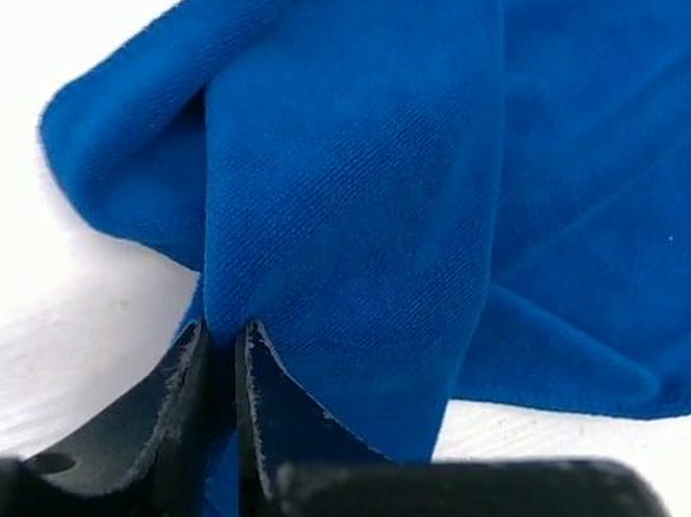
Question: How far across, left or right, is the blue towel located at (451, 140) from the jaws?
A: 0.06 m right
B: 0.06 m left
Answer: A

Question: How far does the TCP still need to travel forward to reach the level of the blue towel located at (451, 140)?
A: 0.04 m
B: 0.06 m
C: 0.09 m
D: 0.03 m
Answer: B

